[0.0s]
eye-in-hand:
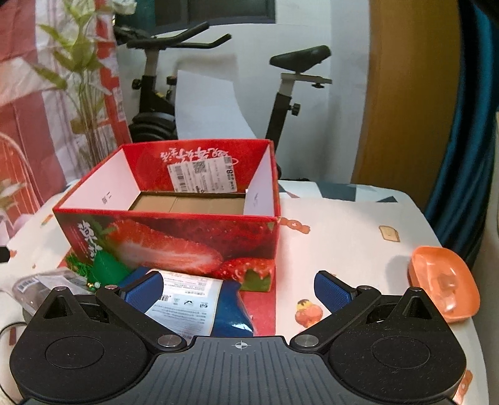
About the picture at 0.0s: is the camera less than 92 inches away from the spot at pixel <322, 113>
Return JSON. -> {"answer": true}
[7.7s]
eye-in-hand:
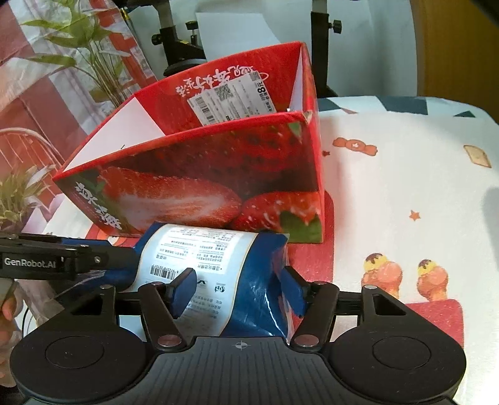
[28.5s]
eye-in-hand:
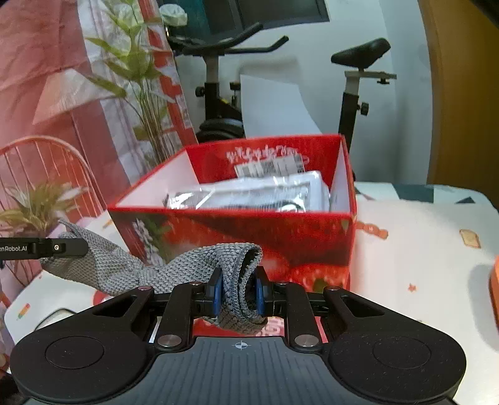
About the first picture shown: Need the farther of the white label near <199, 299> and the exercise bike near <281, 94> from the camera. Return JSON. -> {"answer": "exercise bike"}
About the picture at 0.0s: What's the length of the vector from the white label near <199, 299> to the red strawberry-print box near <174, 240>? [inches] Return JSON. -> {"answer_in": 2.8}
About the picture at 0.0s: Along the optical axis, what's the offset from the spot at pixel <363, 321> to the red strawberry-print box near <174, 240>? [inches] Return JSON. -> {"answer_in": 7.1}
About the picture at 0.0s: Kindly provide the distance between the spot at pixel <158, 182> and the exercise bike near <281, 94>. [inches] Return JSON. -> {"answer_in": 24.7}
